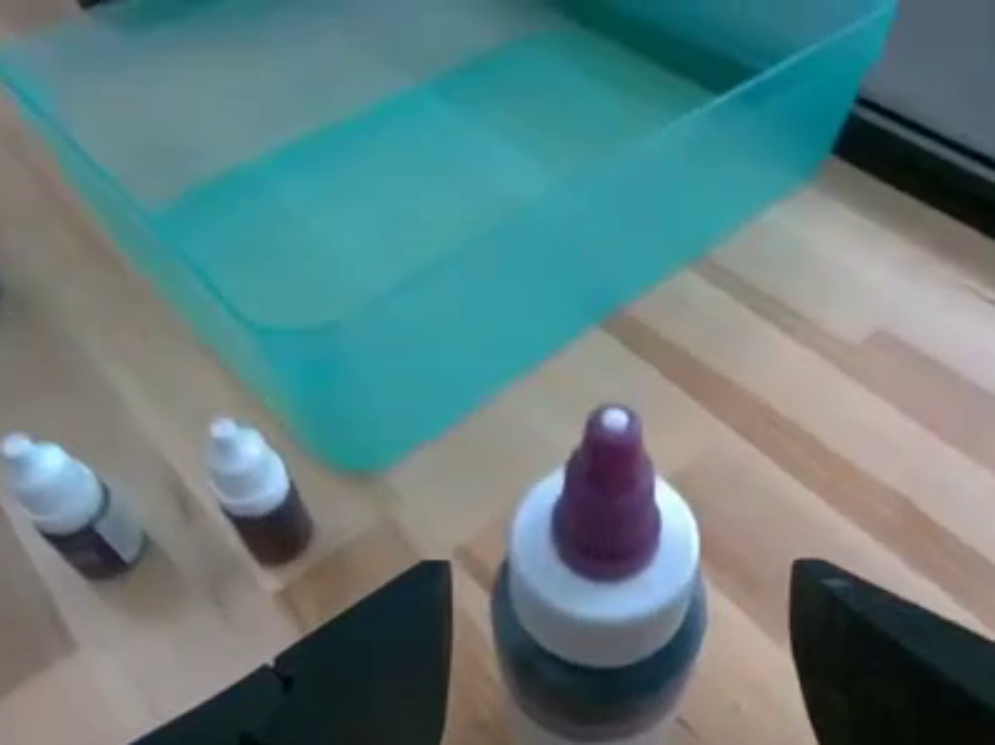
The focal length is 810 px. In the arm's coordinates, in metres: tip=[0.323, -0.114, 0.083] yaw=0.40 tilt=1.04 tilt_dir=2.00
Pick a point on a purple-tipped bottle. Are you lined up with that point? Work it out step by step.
Purple-tipped bottle: pixel (603, 626)
Spot straight below the gripper: (631, 590)
Gap right in the image ≈ -0.004 m
Gap up in the image ≈ -0.005 m
Image right, in the arm's axes = (cos(yaw), sin(yaw)) = (cos(0.40), sin(0.40)) = (0.921, 0.389)
Image up, in the arm's axes = (-sin(yaw), cos(yaw)) = (-0.389, 0.921)
Move = gap right × image right + gap up × image up = -0.004 × (0.921, 0.389) + (-0.005) × (-0.389, 0.921) = (-0.002, -0.006) m
New position = tip + move = (0.323, -0.114) + (-0.002, -0.006) = (0.321, -0.120) m
Distance to move = √((-0.002)² + (-0.006)²) = 0.006 m
Lined up (within 0.02 m)? 0.006 < 0.02, so yes
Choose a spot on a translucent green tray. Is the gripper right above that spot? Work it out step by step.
Translucent green tray: pixel (466, 201)
Spot straight below the gripper: (631, 590)
Gap right in the image ≈ -0.050 m
Gap up in the image ≈ 0.222 m
Image right, in the arm's axes = (cos(yaw), sin(yaw)) = (cos(0.40), sin(0.40)) = (0.921, 0.389)
Image up, in the arm's axes = (-sin(yaw), cos(yaw)) = (-0.389, 0.921)
Move = gap right × image right + gap up × image up = -0.050 × (0.921, 0.389) + 0.222 × (-0.389, 0.921) = (-0.132, 0.185) m
New position = tip + move = (0.323, -0.114) + (-0.132, 0.185) = (0.191, 0.071) m
Distance to move = √((-0.132)² + 0.185²) = 0.227 m
Lined up (within 0.02 m)? 0.227 ≥ 0.02, so no
